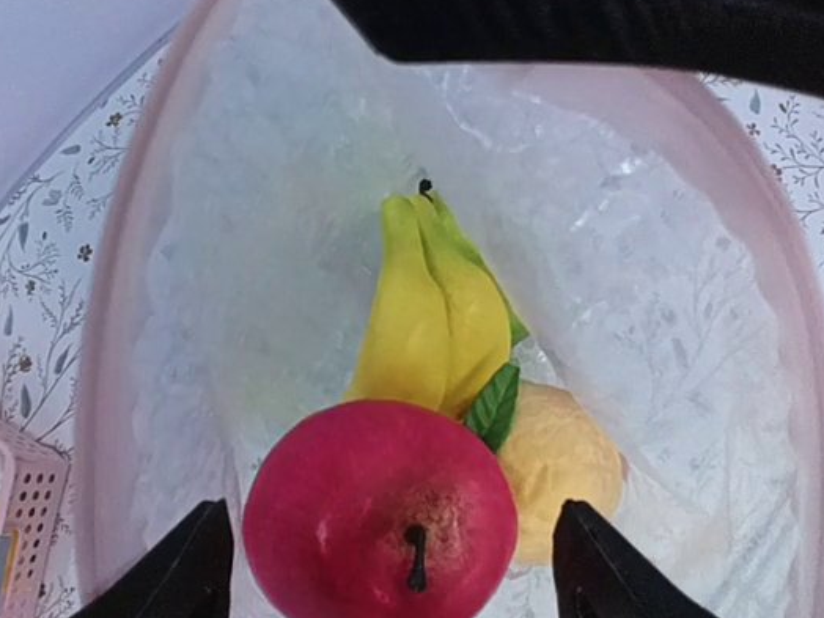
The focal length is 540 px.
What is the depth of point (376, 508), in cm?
11.8
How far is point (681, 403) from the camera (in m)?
0.327
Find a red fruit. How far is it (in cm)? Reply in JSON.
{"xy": [381, 521], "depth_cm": 11.7}
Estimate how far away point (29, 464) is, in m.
0.313
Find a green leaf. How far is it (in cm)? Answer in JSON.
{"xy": [492, 414], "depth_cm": 17.8}
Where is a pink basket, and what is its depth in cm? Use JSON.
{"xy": [10, 595], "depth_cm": 29.0}
